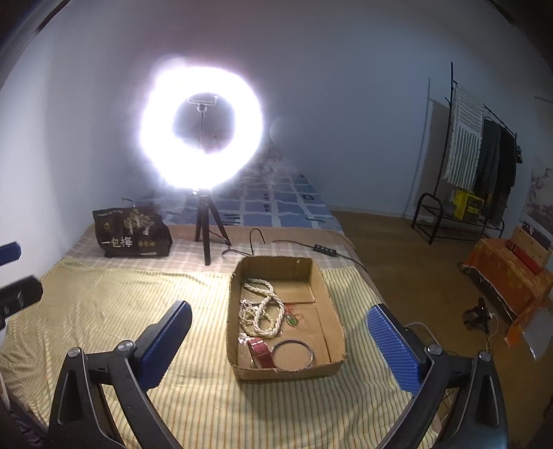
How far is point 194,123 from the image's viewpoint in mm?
412

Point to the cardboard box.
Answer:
[332, 301]

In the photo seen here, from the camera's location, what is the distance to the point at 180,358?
11.35 inches

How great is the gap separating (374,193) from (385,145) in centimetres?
48.8

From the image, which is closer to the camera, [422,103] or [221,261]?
[221,261]

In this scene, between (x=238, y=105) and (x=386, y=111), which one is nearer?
(x=238, y=105)

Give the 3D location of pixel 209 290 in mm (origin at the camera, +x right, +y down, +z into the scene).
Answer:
(-150, 111, 442)

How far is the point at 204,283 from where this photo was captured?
0.459m

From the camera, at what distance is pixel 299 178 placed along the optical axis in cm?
152.5

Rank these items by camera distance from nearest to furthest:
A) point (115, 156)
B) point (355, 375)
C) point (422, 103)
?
point (355, 375)
point (115, 156)
point (422, 103)

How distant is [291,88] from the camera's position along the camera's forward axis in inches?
54.88

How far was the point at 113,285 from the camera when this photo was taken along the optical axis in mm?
396

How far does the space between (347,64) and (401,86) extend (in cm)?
55.6

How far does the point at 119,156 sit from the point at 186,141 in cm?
62.9

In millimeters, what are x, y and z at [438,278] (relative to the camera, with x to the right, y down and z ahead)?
(1051, 250, 1086)

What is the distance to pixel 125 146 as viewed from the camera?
769 millimetres

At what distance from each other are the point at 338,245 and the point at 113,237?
68.6 centimetres

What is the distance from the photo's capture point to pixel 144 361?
0.059 metres
